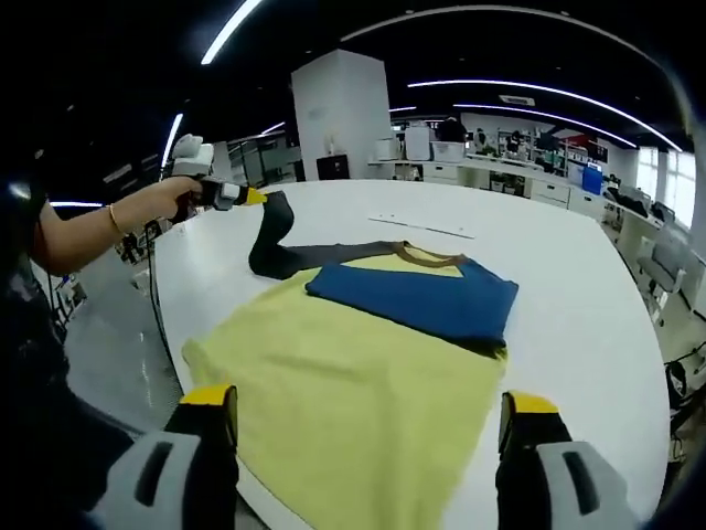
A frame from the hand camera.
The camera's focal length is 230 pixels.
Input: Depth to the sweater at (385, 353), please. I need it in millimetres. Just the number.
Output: 245
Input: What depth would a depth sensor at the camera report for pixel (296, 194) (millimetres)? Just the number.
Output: 1154
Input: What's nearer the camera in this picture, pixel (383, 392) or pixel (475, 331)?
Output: pixel (383, 392)
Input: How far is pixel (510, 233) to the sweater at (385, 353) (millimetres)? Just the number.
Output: 460
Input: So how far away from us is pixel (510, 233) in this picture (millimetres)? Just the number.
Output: 487
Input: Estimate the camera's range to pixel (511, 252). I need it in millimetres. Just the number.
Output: 409
